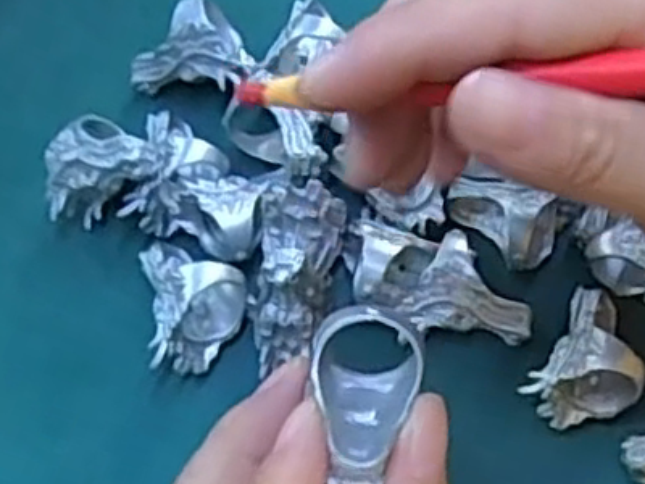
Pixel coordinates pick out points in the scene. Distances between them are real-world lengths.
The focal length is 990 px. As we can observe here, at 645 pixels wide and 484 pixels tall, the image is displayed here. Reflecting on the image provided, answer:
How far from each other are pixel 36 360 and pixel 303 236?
0.306 feet

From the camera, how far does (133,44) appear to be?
14.06 inches

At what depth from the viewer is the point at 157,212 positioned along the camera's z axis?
1.039ft

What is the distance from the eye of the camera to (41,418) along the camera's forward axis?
31.2 centimetres

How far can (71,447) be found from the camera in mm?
306

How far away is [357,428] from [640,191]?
80 mm

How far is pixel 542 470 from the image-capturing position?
0.281 meters

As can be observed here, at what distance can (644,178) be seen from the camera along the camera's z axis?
0.181 meters

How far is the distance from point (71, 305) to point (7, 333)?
21 millimetres

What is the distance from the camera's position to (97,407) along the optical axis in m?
0.310

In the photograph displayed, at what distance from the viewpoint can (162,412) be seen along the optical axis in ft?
0.999

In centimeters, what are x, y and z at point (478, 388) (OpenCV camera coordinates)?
(4.6, 4.3, 28.9)

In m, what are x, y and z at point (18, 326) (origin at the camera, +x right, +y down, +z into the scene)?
(-0.092, 0.026, 0.325)

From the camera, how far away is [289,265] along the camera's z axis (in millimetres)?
277

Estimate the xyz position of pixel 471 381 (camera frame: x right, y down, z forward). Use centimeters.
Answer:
(4.4, 4.1, 29.0)
